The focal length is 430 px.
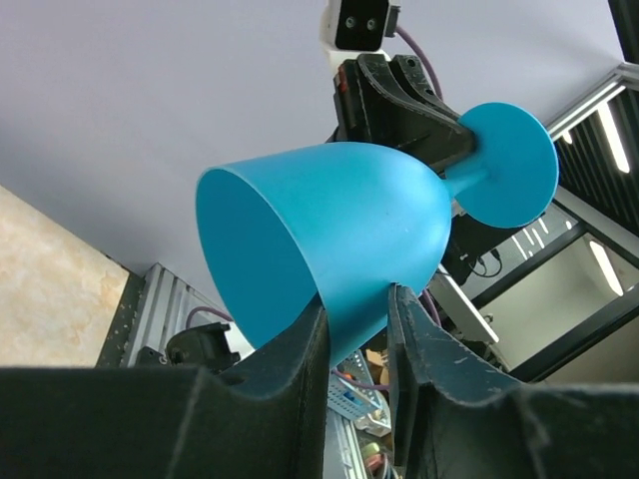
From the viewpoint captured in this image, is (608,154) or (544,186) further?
(608,154)

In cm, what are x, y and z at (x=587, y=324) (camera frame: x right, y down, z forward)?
(246.9, 78.9, 371.7)

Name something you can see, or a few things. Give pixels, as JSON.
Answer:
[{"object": "wine glass", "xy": [333, 230]}]

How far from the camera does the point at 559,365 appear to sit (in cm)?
370.5

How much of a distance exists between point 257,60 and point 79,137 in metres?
0.304

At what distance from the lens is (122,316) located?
2.264 ft

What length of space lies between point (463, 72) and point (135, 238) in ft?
2.156

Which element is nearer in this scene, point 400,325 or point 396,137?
point 400,325

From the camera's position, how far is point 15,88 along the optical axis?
0.668m

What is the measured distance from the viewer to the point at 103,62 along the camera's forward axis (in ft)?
2.191

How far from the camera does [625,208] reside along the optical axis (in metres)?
3.633

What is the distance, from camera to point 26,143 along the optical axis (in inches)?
27.82

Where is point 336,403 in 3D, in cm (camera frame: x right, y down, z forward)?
(4.2, 37.5, 98.3)

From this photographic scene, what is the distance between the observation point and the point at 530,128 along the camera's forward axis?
216mm

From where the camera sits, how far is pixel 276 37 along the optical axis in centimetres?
68.2

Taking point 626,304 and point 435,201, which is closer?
point 435,201

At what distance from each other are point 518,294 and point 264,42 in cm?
462.1

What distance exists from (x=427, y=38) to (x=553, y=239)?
4494mm
